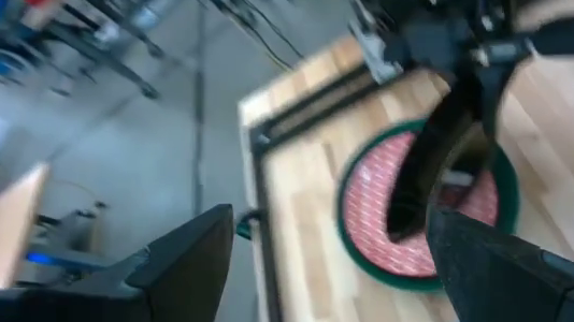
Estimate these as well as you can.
Prompt: Along the viewing direction, how far away is the spot at pixel (428, 137)?
Response: 0.3m

Prompt: Along the viewing direction, how far away is the spot at pixel (29, 127)?
Options: 2.3m | 1.2m | 4.7m
Response: 4.7m

Prompt: Along the viewing direction, how far away is the spot at pixel (117, 235)?
Options: 4.3m | 2.5m
Response: 2.5m

